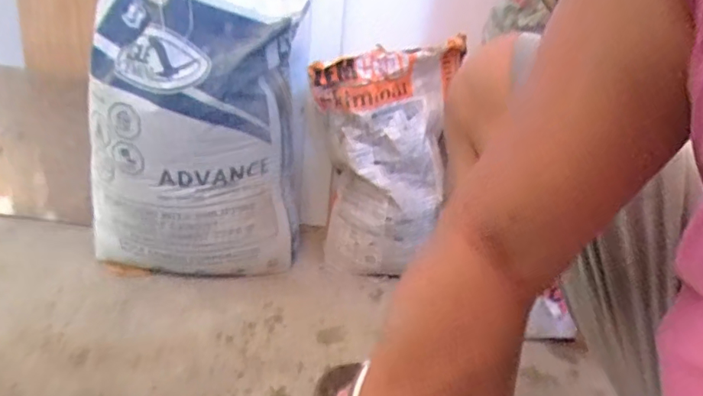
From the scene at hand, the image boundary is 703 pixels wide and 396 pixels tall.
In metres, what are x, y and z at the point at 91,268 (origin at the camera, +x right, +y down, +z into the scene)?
(-0.481, 0.131, 0.942)

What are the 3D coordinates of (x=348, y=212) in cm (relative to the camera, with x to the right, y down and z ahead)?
(-0.5, 2.5, 91.2)

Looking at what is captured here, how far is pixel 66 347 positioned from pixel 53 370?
48 mm

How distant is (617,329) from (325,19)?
0.964 meters

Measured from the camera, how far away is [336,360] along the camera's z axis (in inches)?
30.97

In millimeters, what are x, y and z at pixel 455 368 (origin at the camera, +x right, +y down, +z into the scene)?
(74, 121, 363)

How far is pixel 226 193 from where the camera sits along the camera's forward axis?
0.846 meters

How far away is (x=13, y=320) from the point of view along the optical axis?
2.750ft

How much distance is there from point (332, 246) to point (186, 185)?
0.986 feet

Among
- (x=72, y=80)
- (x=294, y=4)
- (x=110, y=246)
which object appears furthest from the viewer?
(x=294, y=4)

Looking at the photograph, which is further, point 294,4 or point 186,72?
point 294,4

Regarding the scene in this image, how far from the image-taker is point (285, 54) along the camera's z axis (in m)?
0.843

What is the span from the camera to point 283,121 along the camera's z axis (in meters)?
0.878

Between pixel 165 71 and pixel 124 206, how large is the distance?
0.804 feet

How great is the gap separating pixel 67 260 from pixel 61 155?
0.710ft

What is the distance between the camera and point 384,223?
2.951 feet

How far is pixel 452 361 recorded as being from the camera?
1.185ft

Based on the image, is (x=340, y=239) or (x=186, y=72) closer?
(x=186, y=72)

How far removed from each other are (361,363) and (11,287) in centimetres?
63.4

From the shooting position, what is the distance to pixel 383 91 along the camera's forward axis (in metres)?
0.807

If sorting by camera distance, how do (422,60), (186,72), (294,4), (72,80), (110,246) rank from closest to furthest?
(186,72) < (422,60) < (110,246) < (72,80) < (294,4)

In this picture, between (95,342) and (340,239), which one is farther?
(340,239)

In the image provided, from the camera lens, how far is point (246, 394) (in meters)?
0.728
